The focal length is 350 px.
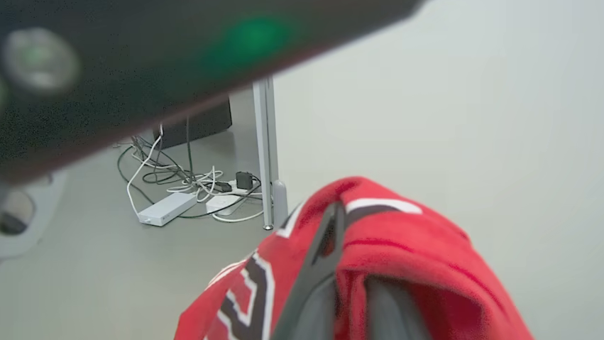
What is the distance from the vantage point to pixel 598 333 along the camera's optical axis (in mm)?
508

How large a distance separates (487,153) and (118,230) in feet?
3.778

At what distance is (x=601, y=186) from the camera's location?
1.500 feet

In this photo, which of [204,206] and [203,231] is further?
[204,206]

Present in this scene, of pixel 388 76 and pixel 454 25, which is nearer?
pixel 454 25

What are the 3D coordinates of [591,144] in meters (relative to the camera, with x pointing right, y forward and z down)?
(0.424, 0.454, -0.041)

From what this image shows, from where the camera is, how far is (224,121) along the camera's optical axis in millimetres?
2407

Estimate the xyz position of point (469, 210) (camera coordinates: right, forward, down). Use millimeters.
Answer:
(310, 610, 75)

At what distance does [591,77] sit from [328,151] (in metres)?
0.507

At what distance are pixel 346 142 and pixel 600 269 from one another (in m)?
0.521

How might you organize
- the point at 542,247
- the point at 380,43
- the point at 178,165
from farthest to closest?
1. the point at 178,165
2. the point at 380,43
3. the point at 542,247

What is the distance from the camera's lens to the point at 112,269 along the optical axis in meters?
1.023

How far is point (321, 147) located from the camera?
0.809 meters

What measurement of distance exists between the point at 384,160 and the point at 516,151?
253mm

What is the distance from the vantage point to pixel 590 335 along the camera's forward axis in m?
0.516

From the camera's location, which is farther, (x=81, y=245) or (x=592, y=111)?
(x=81, y=245)

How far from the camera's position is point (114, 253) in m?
1.095

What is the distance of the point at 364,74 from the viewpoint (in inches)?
26.78

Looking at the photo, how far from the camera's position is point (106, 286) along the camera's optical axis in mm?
956

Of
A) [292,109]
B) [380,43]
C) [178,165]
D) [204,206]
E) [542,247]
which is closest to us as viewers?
[542,247]

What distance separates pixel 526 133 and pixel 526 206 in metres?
0.127

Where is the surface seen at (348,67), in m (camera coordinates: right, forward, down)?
(0.091, 0.699, -0.204)

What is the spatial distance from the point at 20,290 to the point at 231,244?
0.539 metres
